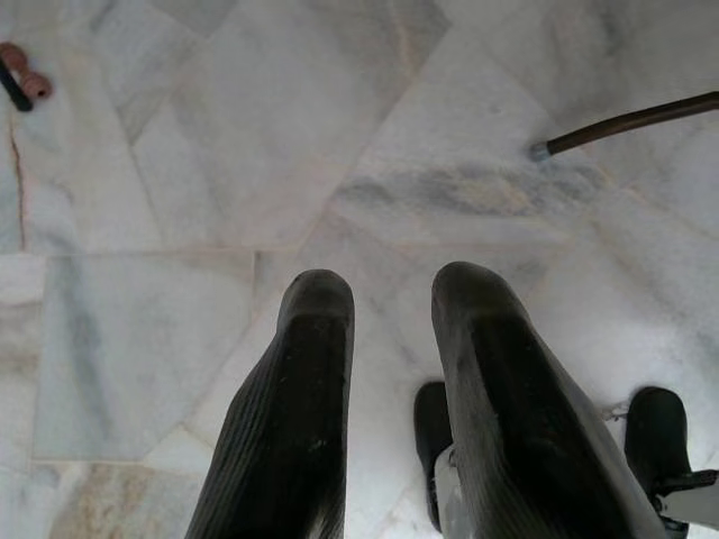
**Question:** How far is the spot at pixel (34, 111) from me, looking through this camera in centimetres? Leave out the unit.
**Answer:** 77.3

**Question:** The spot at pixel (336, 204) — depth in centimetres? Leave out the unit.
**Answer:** 69.4

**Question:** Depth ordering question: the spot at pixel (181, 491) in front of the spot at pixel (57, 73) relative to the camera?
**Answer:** yes

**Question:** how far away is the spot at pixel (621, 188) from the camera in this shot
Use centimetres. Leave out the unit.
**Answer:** 66.4

